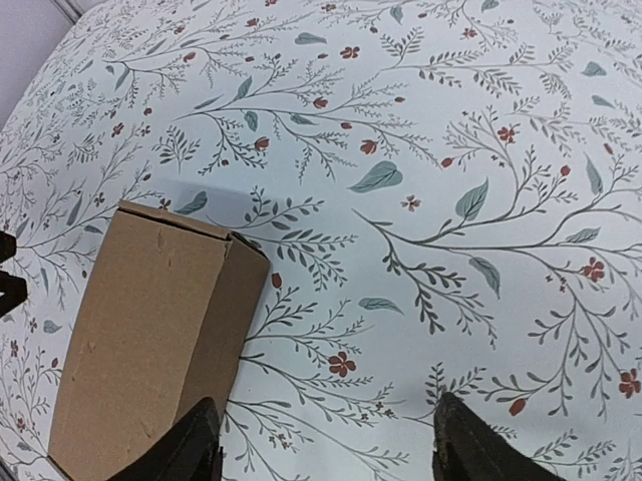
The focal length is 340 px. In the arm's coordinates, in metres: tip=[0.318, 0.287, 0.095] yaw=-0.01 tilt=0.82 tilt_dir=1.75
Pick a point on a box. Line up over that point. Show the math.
Box: pixel (175, 286)
Going straight down, the gripper lands at: (357, 391)
Gap right in the image ≈ -0.081 m
Gap up in the image ≈ 0.051 m
Image right, in the arm's axes = (cos(yaw), sin(yaw)) = (cos(-0.01), sin(-0.01)) = (1.000, -0.010)
Image up, in the arm's axes = (-sin(yaw), cos(yaw)) = (0.010, 1.000)
Move = gap right × image right + gap up × image up = -0.081 × (1.000, -0.010) + 0.051 × (0.010, 1.000) = (-0.080, 0.052) m
New position = tip + move = (0.318, 0.287) + (-0.080, 0.052) = (0.238, 0.339) m
Distance to move = √((-0.080)² + 0.052²) = 0.095 m
Already lined up (within 0.02 m)? 0.095 ≥ 0.02, so no
